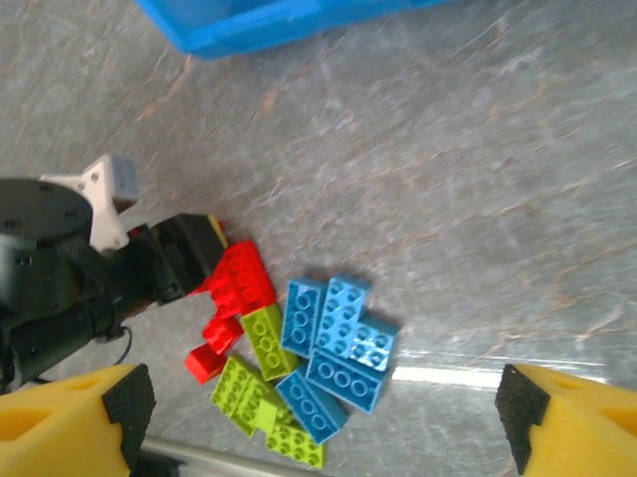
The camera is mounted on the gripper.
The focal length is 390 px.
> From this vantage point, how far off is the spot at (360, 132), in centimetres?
Around 32 cm.
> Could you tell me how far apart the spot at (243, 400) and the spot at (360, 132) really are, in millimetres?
Around 291 mm.
